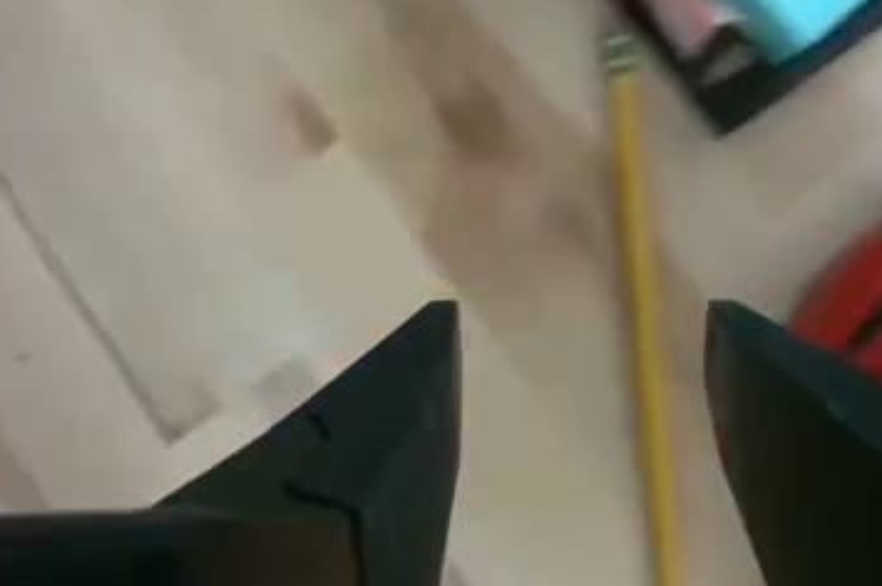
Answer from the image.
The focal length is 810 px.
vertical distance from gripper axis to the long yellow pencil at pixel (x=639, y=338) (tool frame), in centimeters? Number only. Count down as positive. 6.5
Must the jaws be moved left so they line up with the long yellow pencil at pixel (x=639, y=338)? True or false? False
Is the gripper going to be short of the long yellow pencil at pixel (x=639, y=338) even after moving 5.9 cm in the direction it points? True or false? True
